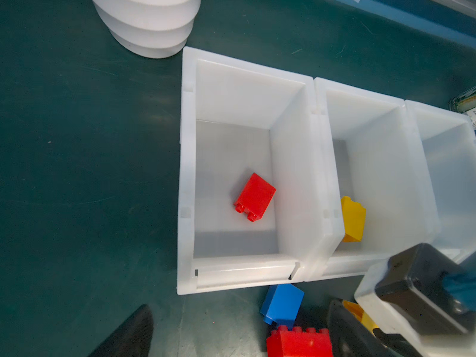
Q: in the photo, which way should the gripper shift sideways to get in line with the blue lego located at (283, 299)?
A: Right
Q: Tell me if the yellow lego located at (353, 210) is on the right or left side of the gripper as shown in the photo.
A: Right
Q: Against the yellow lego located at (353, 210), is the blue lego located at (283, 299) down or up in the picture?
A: Down
